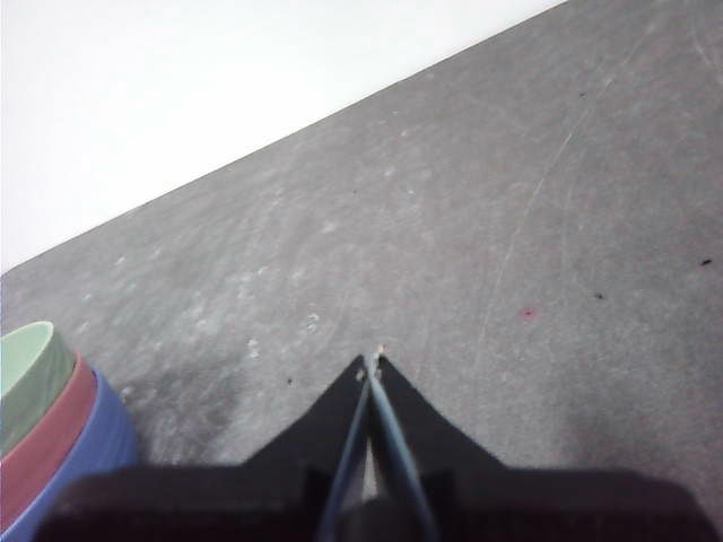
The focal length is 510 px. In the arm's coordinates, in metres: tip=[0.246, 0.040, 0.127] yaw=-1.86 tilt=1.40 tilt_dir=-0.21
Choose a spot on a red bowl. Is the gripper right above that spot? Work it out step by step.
Red bowl: pixel (28, 465)
Spot straight below the gripper: below the image
Offset right in the image ~ -0.190 m
Offset up in the image ~ 0.053 m
Image right, in the arm's axes = (cos(yaw), sin(yaw)) = (cos(-1.86), sin(-1.86)) = (-0.285, -0.958)
Image up, in the arm's axes = (-sin(yaw), cos(yaw)) = (0.958, -0.285)
Move = offset right * image right + offset up * image up = -0.190 * (-0.285, -0.958) + 0.053 * (0.958, -0.285) = (0.105, 0.167) m
Goal = tip + move = (0.246, 0.040) + (0.105, 0.167) = (0.351, 0.207) m
Length of the move = sqrt(0.105**2 + 0.167**2) = 0.197 m
Lined up (within 0.02 m)? 0.197 >= 0.02, so no
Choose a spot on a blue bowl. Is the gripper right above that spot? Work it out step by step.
Blue bowl: pixel (104, 446)
Spot straight below the gripper: below the image
Offset right in the image ~ -0.187 m
Offset up in the image ~ 0.085 m
Image right, in the arm's axes = (cos(yaw), sin(yaw)) = (cos(-1.86), sin(-1.86)) = (-0.285, -0.958)
Image up, in the arm's axes = (-sin(yaw), cos(yaw)) = (0.958, -0.285)
Move = offset right * image right + offset up * image up = -0.187 * (-0.285, -0.958) + 0.085 * (0.958, -0.285) = (0.135, 0.155) m
Goal = tip + move = (0.246, 0.040) + (0.135, 0.155) = (0.381, 0.195) m
Length of the move = sqrt(0.135**2 + 0.155**2) = 0.206 m
Lined up (within 0.02 m)? 0.206 >= 0.02, so no
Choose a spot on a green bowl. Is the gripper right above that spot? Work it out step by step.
Green bowl: pixel (36, 358)
Spot straight below the gripper: below the image
Offset right in the image ~ -0.190 m
Offset up in the image ~ 0.098 m
Image right, in the arm's axes = (cos(yaw), sin(yaw)) = (cos(-1.86), sin(-1.86)) = (-0.285, -0.958)
Image up, in the arm's axes = (-sin(yaw), cos(yaw)) = (0.958, -0.285)
Move = offset right * image right + offset up * image up = -0.190 * (-0.285, -0.958) + 0.098 * (0.958, -0.285) = (0.148, 0.154) m
Goal = tip + move = (0.246, 0.040) + (0.148, 0.154) = (0.394, 0.194) m
Length of the move = sqrt(0.148**2 + 0.154**2) = 0.214 m
Lined up (within 0.02 m)? 0.214 >= 0.02, so no
